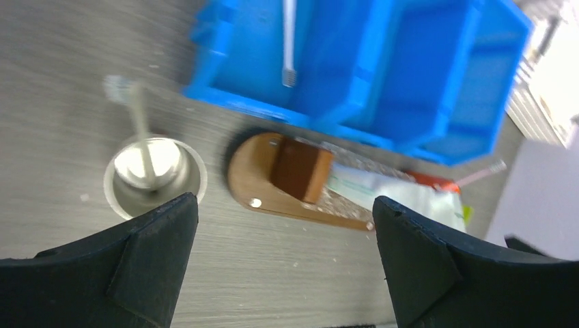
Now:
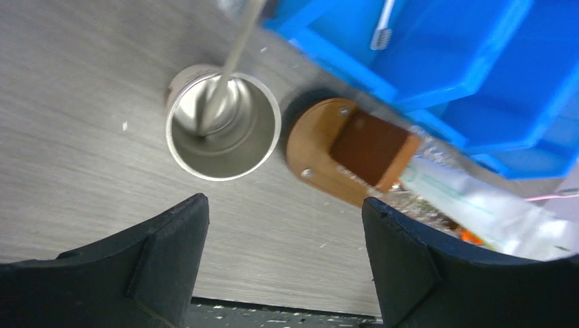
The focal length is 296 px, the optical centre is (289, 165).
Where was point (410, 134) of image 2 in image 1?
[320, 149]
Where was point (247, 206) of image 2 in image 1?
[211, 242]
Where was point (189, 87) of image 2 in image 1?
[121, 156]
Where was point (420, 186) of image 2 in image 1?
[343, 190]
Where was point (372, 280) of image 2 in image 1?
[357, 288]
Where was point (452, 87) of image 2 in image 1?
[343, 105]
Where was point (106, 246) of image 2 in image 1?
on the gripper
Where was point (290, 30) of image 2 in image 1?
[197, 92]
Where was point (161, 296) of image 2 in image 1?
on the gripper
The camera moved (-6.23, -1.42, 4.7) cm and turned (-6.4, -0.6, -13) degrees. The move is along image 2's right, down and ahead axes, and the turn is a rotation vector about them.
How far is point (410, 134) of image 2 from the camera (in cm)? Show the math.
Match in image 1: (320, 149)
Lens distortion: small
Corrected for the turn = (320, 149) rotated by (6.4, 0.6, 13) degrees = (330, 124)
Disparity in x = 330 - 410 = -80 px
Pixels from centre = 330 - 289 = 41 px
Depth = (focal length × move right - pixels from centre × move ahead) / disparity = (296 × (-6.23) - 41 × 4.7) / (-80) = (-1844.08 - 192.7) / (-80) = -2036.78 / (-80) = 25.5 cm
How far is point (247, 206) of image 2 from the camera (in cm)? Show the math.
Match in image 1: (211, 242)
Lens distortion: small
Corrected for the turn = (211, 242) rotated by (6.4, 0.6, 13) degrees = (204, 189)
Disparity in x = 204 - 247 = -43 px
Pixels from centre = 204 - 289 = -85 px
Depth = (focal length × move right - pixels from centre × move ahead) / disparity = (296 × (-6.23) - (-85) × 4.7) / (-43) = (-1844.08 - (-399.5)) / (-43) = -1444.58 / (-43) = 33.6 cm
